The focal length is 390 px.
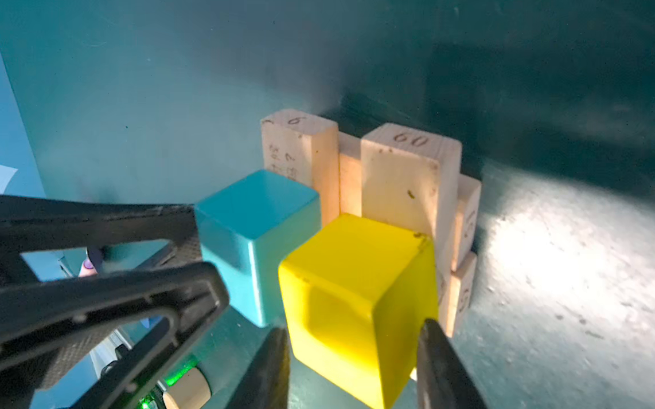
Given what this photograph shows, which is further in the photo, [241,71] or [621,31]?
[241,71]

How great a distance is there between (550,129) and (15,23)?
0.512 metres

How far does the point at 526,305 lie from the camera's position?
131 millimetres

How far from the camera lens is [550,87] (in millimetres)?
97

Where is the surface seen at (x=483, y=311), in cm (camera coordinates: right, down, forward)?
(5.5, 3.4, 14.4)

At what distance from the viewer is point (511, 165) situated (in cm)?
11.3

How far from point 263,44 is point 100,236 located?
0.091 metres

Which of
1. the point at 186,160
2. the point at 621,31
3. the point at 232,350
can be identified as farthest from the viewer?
the point at 232,350

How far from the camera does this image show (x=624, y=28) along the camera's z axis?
0.081 meters

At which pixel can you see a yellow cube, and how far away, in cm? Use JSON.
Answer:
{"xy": [354, 280], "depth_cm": 9.6}

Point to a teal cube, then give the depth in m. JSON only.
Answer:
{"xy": [259, 221], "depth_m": 0.119}

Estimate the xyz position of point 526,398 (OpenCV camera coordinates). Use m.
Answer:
(0.070, 0.062, 0.148)

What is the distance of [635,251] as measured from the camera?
0.102 metres

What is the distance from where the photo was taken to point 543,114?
0.101 metres

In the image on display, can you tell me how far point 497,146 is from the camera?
113 mm

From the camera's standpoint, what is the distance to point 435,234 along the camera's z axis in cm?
10.7

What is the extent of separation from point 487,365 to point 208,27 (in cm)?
18.1

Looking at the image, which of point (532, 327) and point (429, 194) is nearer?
point (429, 194)
